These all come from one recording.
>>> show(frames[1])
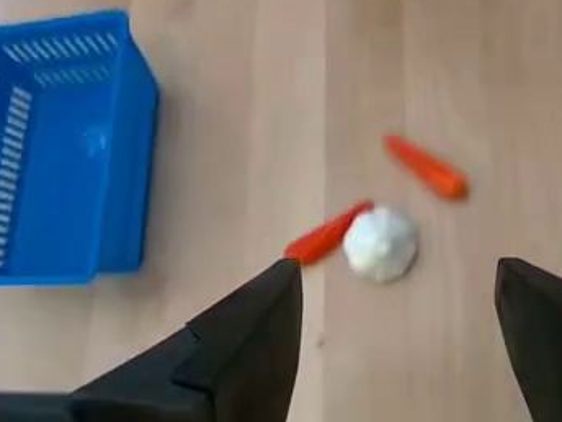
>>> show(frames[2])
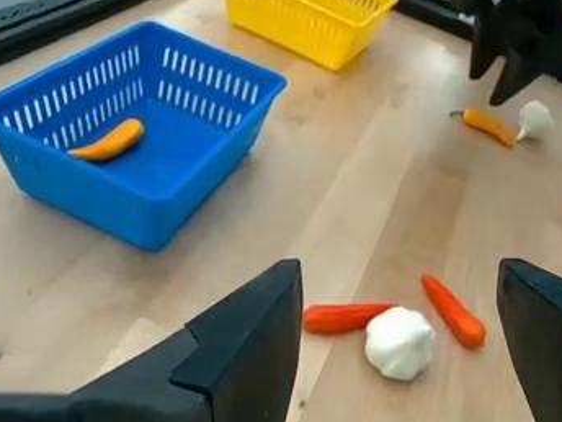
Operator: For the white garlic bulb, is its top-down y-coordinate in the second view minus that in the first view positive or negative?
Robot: Positive.
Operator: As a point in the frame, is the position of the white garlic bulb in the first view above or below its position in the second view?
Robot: Above.
